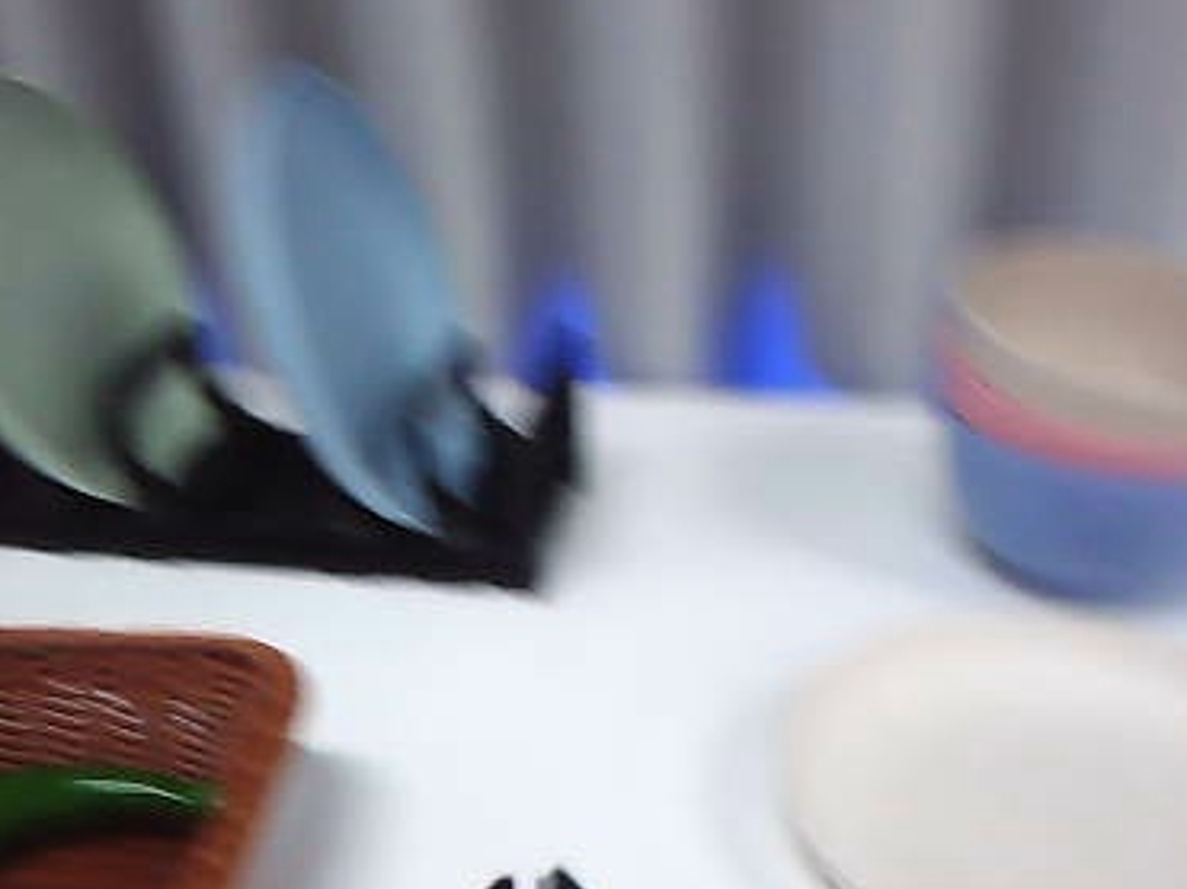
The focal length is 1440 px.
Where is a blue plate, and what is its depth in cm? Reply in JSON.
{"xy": [340, 263], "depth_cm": 65.3}
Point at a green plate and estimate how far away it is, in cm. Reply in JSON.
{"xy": [36, 241], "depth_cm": 66.5}
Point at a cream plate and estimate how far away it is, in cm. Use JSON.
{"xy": [1108, 829], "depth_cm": 49.2}
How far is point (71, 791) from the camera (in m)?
0.459
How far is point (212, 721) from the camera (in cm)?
48.1
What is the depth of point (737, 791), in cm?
51.8
